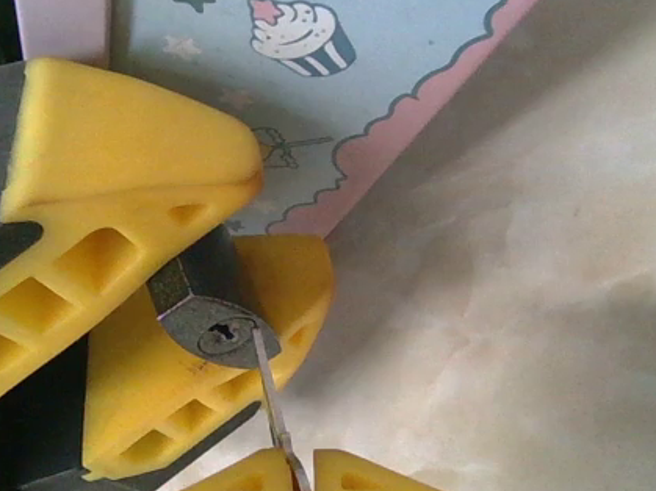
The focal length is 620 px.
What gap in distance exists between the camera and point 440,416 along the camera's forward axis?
0.144 meters

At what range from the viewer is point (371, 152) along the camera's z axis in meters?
0.126

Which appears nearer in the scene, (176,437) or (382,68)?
(382,68)

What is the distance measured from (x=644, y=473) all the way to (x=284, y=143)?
0.087 meters

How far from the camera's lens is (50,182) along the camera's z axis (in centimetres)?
8.2

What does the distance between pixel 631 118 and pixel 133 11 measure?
0.103m

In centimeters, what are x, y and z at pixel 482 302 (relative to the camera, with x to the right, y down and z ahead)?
(3.6, 1.3, 14.6)

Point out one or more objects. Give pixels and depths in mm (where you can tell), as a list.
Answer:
- key [274, 402]
- padlock [212, 316]: 110 mm

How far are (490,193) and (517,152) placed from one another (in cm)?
1.2

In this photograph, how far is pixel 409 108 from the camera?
0.116 meters

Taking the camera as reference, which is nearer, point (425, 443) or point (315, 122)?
point (315, 122)

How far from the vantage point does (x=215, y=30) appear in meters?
0.101

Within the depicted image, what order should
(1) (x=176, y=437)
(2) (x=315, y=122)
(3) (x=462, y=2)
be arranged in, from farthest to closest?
(1) (x=176, y=437)
(2) (x=315, y=122)
(3) (x=462, y=2)

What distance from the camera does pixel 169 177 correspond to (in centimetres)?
9.1

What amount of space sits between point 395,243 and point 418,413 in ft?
0.168

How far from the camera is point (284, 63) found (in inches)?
4.19

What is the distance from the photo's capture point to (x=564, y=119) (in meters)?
0.148

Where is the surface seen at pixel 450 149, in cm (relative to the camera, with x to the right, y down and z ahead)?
(3.4, -2.7, 17.7)
